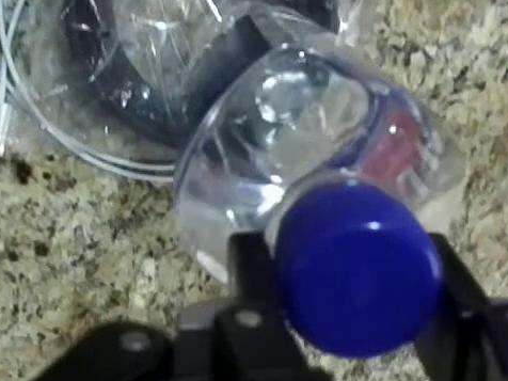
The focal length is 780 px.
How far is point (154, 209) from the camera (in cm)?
41.4
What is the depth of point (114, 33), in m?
0.385
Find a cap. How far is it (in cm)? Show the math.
Position in the image: (355, 257)
Edges: (341, 182), (378, 353)
Size in the image = sqrt((378 - 341)^2 + (353 - 182)^2) = 175 px
Physical size: about 3.4 cm
Distance from the camera = focal length * physical size / size in the image = 780 * 3.4 / 175 = 15.2 cm
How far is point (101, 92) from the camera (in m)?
0.392
